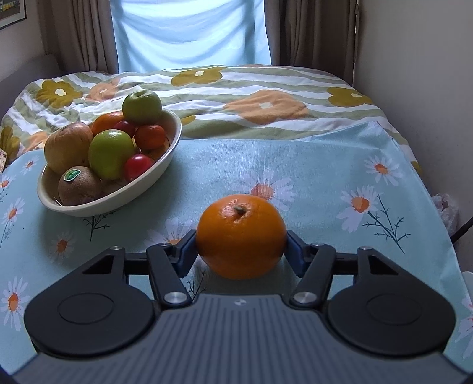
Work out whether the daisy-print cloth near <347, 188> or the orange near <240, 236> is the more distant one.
Farther: the daisy-print cloth
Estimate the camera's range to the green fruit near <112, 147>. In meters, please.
About 0.198 m from the camera.
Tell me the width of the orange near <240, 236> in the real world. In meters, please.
Probably around 0.051 m.
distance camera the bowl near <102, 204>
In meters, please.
Depth: 0.169 m.
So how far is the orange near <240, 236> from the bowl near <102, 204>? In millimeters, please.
135 mm or so.
